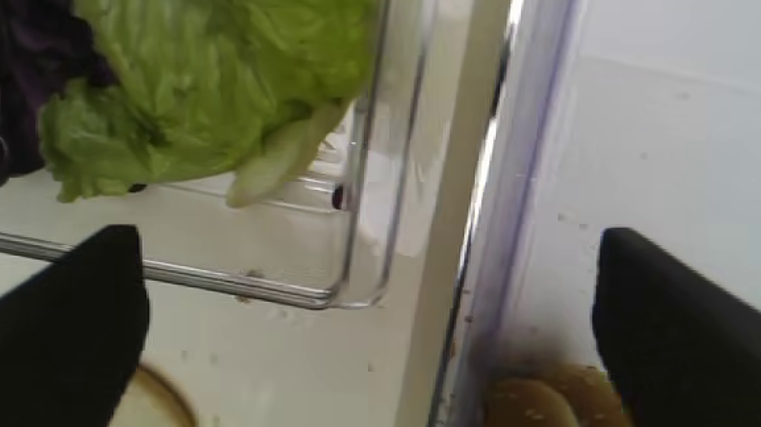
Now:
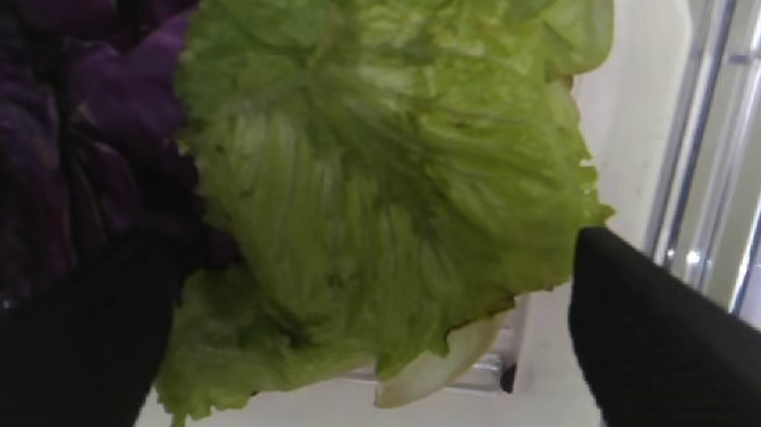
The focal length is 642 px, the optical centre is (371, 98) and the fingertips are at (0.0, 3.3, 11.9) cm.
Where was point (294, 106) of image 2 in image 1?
out of view
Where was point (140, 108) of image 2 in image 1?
out of view
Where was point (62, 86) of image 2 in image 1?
out of view
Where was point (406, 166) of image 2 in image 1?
[223, 0]
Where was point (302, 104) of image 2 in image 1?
out of view
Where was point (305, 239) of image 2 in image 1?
[154, 55]
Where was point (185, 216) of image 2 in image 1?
[70, 38]
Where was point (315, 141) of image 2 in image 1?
out of view
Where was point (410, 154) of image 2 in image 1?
out of view
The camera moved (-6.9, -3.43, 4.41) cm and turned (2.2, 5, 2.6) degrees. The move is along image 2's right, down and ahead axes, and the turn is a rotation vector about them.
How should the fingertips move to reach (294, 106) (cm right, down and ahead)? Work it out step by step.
Match in image 1: out of view, so can't triangulate
Depth ~ 14.0 cm
Right of the camera = (x - centre x) * depth / focal length = (294 - 371) * 14.0 / 642 = -1.7 cm
Down from the camera = (y - centre y) * depth / focal length = (106 - 98) * 14.0 / 642 = 0.2 cm
From the fingertips = (right, down, depth) - fingertips = (-1.7, 0.2, 14.0) - (0.0, 3.3, 11.9) = (-1.7, -3.1, 2.1) cm
Between the fingers? no
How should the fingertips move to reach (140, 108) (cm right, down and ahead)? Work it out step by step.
Match in image 1: out of view, so can't triangulate
Depth ~ 14.2 cm
Right of the camera = (x - centre x) * depth / focal length = (140 - 371) * 14.2 / 642 = -5.1 cm
Down from the camera = (y - centre y) * depth / focal length = (108 - 98) * 14.2 / 642 = 0.2 cm
From the fingertips = (right, down, depth) - fingertips = (-5.1, 0.2, 14.2) - (0.0, 3.3, 11.9) = (-5.1, -3.1, 2.3) cm
Between the fingers? no
